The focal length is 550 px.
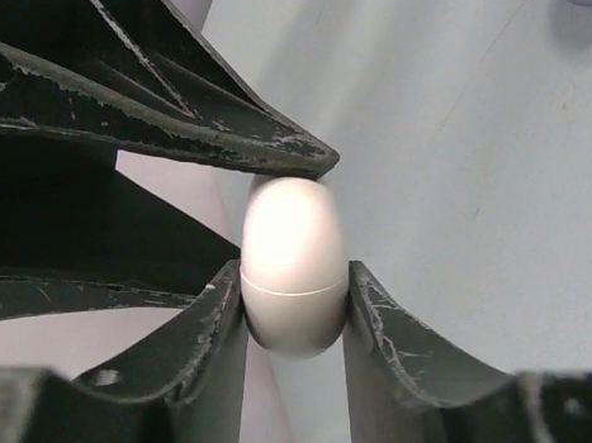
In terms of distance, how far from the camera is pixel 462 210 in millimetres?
381

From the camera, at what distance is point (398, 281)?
1.456 feet

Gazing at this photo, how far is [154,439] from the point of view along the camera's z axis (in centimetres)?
5.5

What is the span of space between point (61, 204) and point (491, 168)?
27.9 cm

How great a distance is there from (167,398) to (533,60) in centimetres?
33.1

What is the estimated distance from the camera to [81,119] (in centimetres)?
12.0

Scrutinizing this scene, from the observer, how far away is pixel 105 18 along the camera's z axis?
0.470 ft

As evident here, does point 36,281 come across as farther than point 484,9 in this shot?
No

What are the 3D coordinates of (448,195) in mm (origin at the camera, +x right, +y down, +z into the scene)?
(110, -19, 392)

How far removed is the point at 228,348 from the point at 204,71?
8.6 centimetres

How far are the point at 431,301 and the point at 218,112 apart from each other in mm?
309

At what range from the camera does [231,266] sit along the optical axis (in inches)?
5.54

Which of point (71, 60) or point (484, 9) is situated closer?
point (71, 60)

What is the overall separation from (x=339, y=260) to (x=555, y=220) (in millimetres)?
247

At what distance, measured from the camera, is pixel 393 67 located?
43.9cm

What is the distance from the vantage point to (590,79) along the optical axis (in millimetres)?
296

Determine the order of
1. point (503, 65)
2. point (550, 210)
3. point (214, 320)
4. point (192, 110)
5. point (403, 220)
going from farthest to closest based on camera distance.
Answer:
1. point (403, 220)
2. point (503, 65)
3. point (550, 210)
4. point (192, 110)
5. point (214, 320)

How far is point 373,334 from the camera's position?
0.308ft

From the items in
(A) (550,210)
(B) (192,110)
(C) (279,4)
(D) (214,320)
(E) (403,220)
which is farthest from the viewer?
(C) (279,4)

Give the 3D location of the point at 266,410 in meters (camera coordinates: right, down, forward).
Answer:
(-0.032, 0.212, 0.618)

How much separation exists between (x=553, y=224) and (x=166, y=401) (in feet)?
1.01

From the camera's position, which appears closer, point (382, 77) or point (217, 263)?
point (217, 263)

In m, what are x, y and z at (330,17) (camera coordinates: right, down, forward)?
(0.033, -0.196, 0.516)
